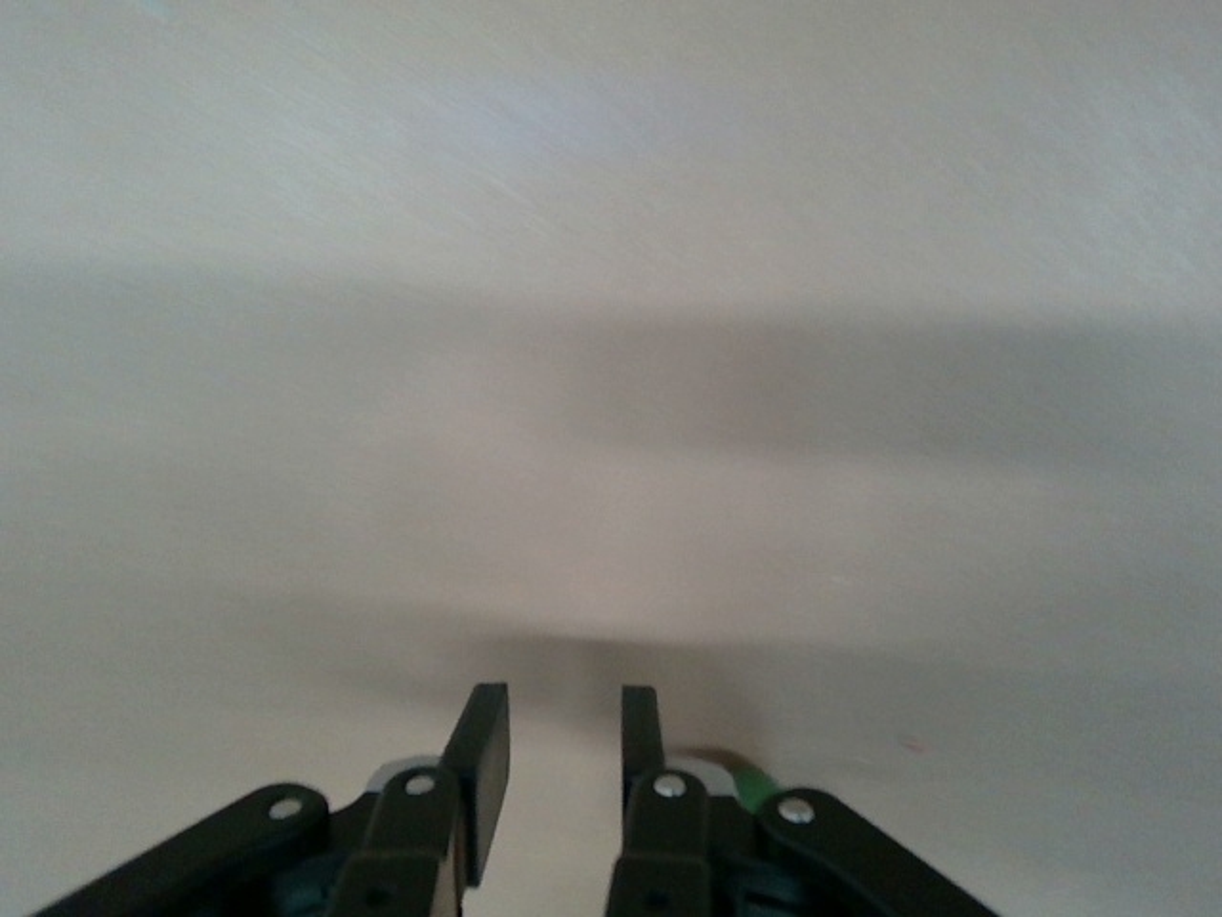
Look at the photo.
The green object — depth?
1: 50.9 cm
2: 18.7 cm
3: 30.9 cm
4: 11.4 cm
2: 18.7 cm
